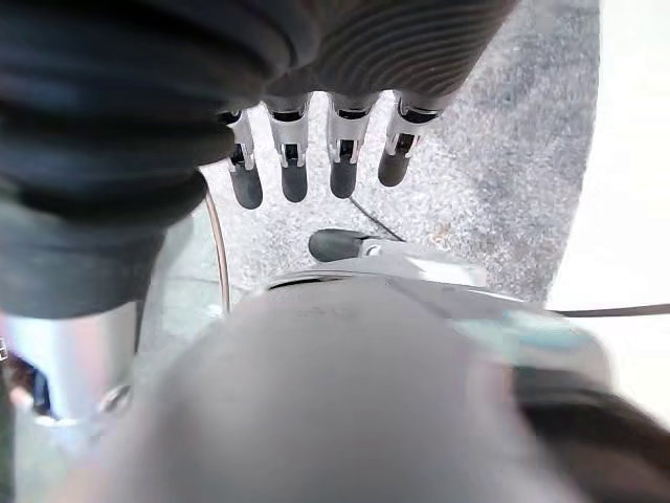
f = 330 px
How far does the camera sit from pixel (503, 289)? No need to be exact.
25in.
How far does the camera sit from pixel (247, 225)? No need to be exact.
26in.
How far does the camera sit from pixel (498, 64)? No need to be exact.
26in.
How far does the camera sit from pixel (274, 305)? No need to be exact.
6in.
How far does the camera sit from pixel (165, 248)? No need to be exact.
27in.
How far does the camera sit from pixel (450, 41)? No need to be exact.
3in.
